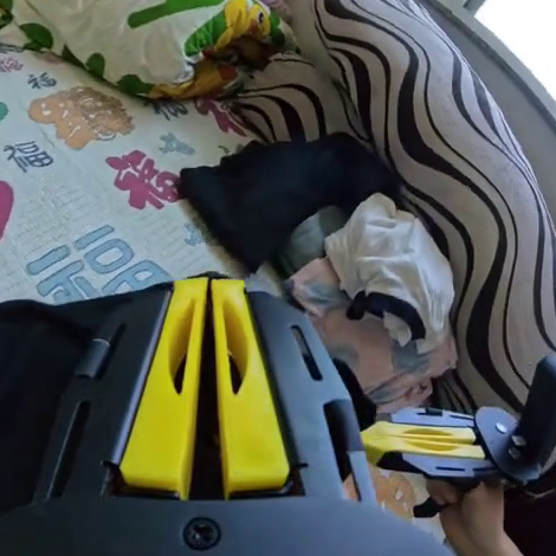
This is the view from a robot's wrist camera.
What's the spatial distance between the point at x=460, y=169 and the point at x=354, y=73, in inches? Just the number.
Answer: 12.0
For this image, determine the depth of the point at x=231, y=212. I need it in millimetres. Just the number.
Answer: 537
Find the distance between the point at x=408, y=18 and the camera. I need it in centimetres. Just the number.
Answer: 60.6
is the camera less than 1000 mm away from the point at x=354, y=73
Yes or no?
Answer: yes
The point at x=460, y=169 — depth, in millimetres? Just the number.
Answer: 527
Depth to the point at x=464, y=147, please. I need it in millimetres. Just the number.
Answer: 528
